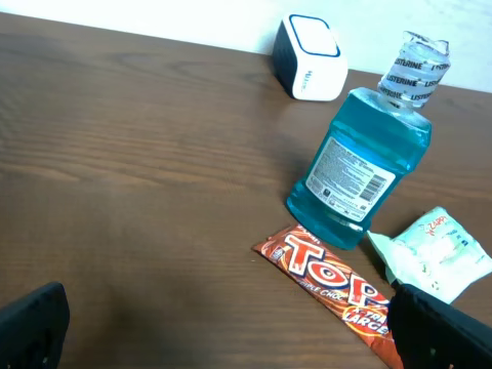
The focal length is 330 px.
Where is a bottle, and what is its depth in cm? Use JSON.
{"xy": [375, 142], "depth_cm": 24.1}
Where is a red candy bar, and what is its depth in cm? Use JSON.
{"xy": [296, 251], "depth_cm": 27.2}
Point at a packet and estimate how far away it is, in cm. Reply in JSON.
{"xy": [435, 257], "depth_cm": 28.9}
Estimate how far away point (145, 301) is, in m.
0.232
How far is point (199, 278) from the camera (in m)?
0.254
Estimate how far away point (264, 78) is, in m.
0.533
